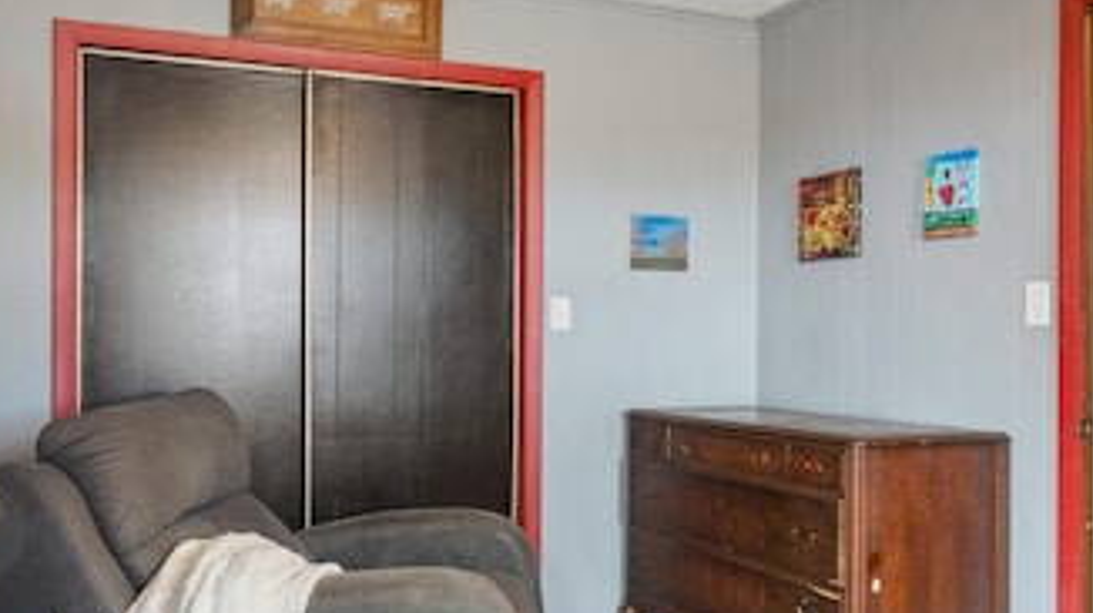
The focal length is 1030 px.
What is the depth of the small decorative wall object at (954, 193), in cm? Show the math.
Opposite edges: (952, 150), (950, 238)
Actual size: about 26.8 cm
Apparent size = sqrt((952 - 950)^2 + (238 - 150)^2) = 88 px
Depth = focal length * actual size / apparent size = 1030 * 26.8 / 88 = 313.7 cm
